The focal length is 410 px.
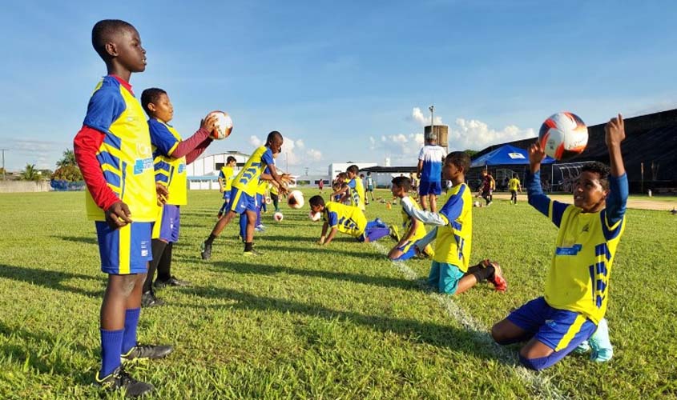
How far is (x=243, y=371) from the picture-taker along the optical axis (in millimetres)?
2598

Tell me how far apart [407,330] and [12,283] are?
4.60 m

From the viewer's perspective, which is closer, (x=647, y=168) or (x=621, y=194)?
(x=621, y=194)

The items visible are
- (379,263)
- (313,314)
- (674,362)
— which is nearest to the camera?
(674,362)

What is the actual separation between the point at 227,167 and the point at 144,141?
10551 millimetres

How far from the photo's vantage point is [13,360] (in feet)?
9.02

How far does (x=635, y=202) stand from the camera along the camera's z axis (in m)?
20.4

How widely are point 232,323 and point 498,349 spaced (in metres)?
2.10

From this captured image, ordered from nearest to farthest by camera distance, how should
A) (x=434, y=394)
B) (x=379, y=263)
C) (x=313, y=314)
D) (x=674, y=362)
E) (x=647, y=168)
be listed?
(x=434, y=394), (x=674, y=362), (x=313, y=314), (x=379, y=263), (x=647, y=168)

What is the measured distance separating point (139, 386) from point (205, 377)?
0.37 m

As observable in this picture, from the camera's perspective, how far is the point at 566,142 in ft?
10.7

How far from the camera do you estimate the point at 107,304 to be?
2373 mm

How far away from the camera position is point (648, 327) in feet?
10.9

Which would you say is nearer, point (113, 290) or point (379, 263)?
point (113, 290)

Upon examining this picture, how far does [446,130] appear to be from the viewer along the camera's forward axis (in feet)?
149

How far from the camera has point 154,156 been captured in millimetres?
4227

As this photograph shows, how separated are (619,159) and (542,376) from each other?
1.41 meters

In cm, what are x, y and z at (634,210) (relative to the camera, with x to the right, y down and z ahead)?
(1097, 40, 1519)

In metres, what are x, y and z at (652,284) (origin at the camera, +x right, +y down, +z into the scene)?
(3.58, 0.96, 4.68)

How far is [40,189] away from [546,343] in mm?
79215

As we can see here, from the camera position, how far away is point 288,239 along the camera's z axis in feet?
27.7

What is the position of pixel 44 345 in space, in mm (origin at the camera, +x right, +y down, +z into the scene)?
(-2119, 1048, 2957)

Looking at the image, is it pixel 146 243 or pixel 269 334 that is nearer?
pixel 146 243
